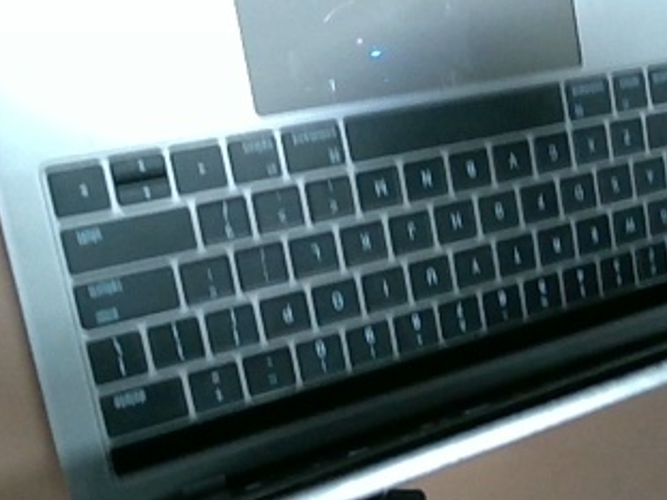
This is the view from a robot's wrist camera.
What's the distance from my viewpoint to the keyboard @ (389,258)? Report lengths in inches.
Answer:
12.2 in.
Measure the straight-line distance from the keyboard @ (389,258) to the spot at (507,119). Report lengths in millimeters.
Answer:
72 mm.
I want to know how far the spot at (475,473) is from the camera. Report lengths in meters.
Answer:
0.334 m.
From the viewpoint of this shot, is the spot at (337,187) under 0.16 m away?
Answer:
No.
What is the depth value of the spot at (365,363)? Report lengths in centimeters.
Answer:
31.1 cm.
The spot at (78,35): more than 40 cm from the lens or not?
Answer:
No.
